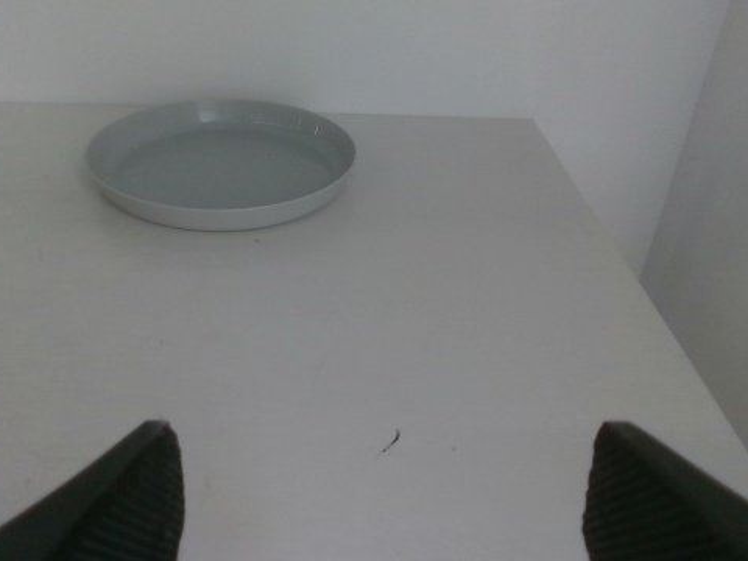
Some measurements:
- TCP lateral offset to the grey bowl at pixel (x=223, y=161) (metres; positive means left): 0.105
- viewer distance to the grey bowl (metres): 0.530
